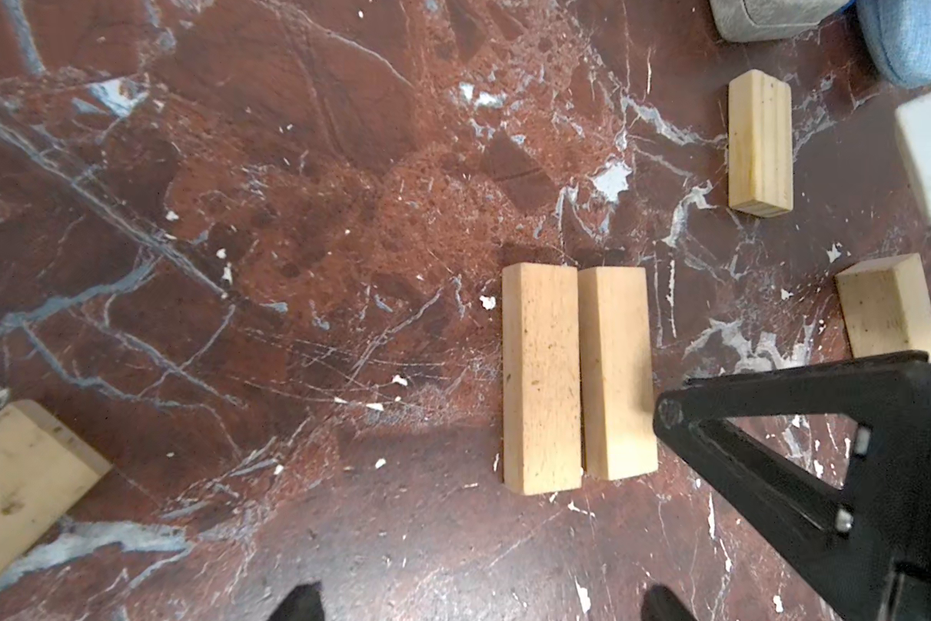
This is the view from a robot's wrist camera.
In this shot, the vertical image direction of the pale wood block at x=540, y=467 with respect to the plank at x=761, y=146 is down.
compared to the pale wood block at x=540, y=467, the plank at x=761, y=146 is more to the right in this shot.
